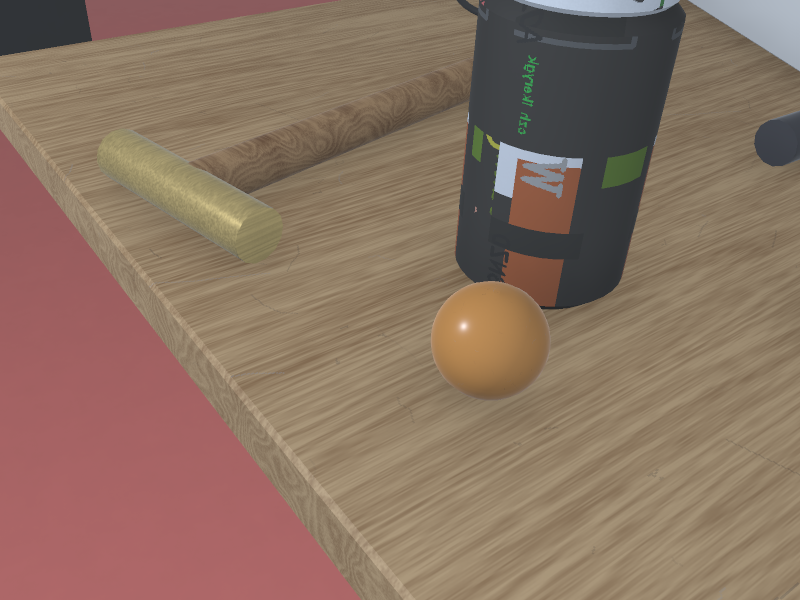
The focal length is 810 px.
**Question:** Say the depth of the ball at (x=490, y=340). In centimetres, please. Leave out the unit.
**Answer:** 27.2

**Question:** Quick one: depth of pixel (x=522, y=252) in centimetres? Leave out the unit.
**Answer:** 32.5

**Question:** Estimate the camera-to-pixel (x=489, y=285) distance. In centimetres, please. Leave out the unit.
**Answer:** 28.5

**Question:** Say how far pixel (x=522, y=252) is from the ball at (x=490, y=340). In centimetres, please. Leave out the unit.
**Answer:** 6.5

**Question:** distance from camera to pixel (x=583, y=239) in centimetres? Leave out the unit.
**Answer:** 31.9

